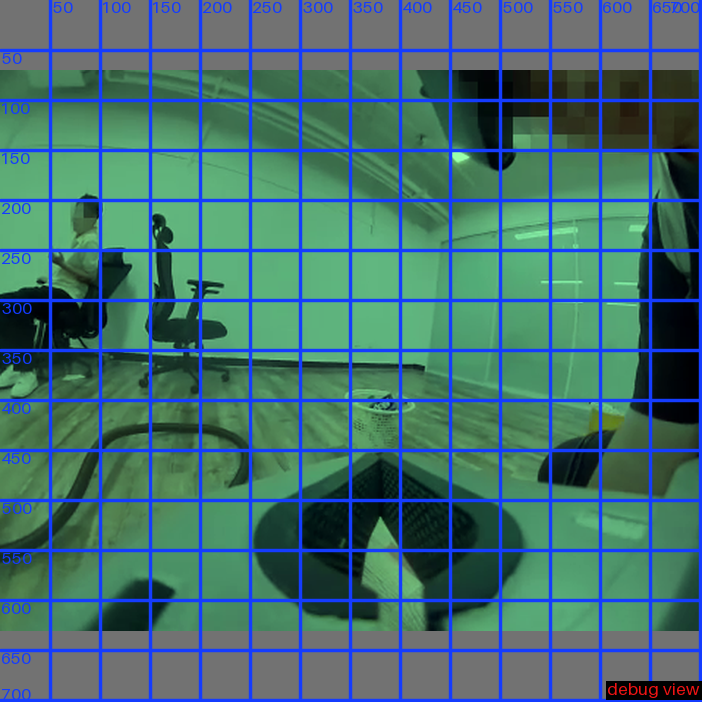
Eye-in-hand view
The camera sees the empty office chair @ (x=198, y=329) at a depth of 1.47 m.
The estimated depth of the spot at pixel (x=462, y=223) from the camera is 3.35 m.
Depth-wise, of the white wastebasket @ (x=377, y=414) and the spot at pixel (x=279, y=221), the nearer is the white wastebasket @ (x=377, y=414).
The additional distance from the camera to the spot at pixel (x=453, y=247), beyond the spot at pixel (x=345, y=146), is 1.40 m.
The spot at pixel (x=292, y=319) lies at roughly 2.64 m from the camera.
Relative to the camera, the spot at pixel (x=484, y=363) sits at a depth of 2.95 m.
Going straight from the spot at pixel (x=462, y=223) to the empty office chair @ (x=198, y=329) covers 4.19 m.
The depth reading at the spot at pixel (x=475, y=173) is 2.80 m.
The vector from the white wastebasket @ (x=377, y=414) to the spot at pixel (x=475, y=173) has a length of 4.33 m.
